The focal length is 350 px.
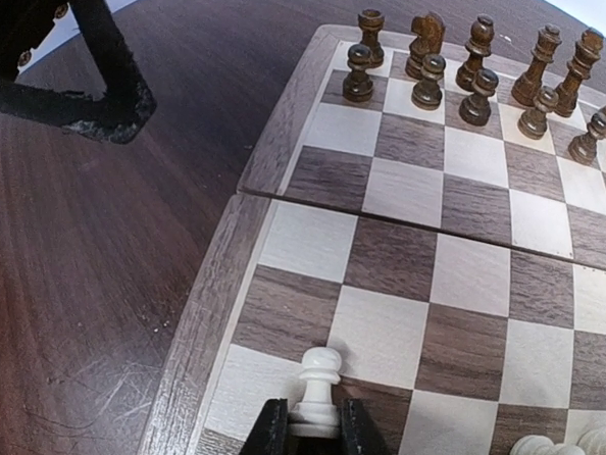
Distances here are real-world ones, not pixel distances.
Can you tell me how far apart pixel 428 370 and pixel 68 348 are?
15.8cm

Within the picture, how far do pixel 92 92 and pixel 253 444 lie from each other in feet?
0.924

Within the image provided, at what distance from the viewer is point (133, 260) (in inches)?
6.10

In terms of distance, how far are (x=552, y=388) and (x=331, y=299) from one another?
87 millimetres

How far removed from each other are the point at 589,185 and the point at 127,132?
193 mm

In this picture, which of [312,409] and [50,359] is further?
[50,359]

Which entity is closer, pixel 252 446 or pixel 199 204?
pixel 252 446

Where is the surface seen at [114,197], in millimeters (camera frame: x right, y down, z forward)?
(-106, -17, 176)

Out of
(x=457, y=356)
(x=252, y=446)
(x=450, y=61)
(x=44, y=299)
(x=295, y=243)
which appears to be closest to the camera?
(x=252, y=446)

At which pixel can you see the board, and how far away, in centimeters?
(209, 325), 11.2 centimeters

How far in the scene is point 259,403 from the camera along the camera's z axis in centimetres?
9.9

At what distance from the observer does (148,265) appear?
0.153m

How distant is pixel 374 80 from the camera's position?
169 millimetres

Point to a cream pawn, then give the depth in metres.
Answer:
[318, 382], 0.092 metres

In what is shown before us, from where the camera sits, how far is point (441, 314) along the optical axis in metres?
0.108

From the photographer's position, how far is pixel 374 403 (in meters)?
0.096

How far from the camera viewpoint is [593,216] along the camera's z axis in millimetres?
120

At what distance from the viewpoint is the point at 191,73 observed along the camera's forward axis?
227 millimetres

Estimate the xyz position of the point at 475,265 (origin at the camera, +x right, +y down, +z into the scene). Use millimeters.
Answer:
(63, 14, 115)
